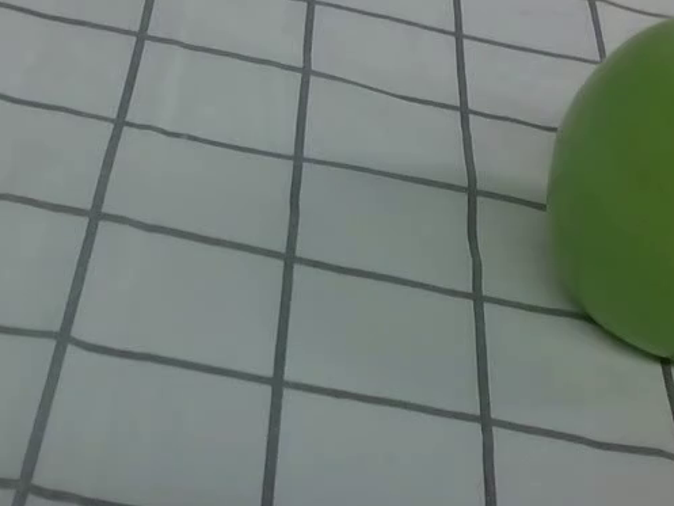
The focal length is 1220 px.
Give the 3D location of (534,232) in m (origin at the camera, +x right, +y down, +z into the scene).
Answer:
(0.053, -0.005, 0.333)

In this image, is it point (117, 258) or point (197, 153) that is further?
point (197, 153)

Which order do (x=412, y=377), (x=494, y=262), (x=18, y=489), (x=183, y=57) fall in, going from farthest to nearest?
(x=183, y=57), (x=494, y=262), (x=412, y=377), (x=18, y=489)

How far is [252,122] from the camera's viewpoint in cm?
33.7

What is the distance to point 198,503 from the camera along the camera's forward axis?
0.799 ft

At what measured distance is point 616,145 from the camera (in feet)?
0.922

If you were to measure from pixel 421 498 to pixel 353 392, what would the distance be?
0.098ft

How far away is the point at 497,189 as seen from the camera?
343mm

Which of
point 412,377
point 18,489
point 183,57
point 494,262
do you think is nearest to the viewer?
point 18,489

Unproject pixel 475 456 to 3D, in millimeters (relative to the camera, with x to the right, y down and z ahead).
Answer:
(31, 45, 271)

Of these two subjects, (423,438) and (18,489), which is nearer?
(18,489)

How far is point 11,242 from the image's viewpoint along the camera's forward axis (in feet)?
0.927

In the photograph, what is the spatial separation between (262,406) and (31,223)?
7.3cm

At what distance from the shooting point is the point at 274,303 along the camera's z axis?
289 millimetres

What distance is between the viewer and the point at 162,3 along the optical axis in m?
0.369

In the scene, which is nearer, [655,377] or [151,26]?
[655,377]

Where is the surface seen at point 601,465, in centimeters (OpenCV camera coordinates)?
(6.0, 4.8, 27.8)

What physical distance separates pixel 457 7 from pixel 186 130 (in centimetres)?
12.2

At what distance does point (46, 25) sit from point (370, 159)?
0.326 ft

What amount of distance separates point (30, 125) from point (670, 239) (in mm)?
159

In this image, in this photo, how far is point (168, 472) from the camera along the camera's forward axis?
0.810 feet

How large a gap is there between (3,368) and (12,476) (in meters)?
0.028

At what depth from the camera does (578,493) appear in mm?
271
